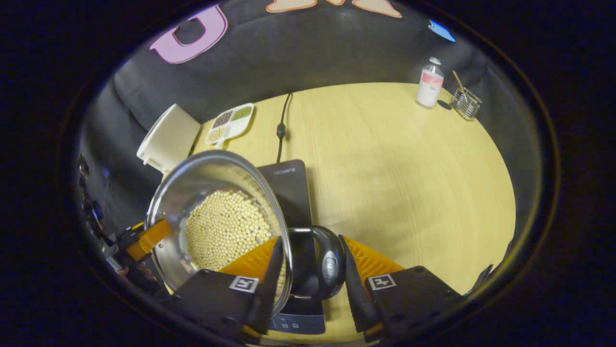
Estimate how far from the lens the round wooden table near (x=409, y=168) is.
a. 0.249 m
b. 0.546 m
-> a. 0.249 m
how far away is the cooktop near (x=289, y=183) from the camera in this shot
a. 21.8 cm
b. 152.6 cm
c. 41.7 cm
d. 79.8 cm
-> a. 21.8 cm
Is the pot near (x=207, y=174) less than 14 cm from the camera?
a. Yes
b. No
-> b. No
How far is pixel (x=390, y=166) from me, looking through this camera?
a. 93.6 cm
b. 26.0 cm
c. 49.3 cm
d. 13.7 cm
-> b. 26.0 cm
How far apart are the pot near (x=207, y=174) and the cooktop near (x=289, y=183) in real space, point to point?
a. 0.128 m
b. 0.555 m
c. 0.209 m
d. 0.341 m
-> a. 0.128 m
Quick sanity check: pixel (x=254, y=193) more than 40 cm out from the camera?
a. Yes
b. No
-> b. No
